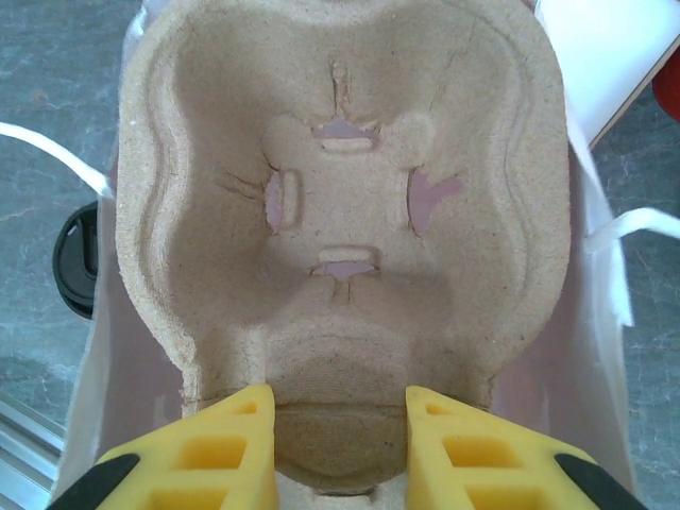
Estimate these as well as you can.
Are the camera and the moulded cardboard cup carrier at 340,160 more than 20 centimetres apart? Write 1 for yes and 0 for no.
0
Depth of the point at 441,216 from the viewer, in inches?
4.6 inches.
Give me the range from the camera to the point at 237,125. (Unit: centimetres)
12.1 centimetres.
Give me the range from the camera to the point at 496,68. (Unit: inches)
3.7 inches.
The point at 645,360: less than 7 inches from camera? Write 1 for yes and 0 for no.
0
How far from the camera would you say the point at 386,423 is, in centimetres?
8.8 centimetres.
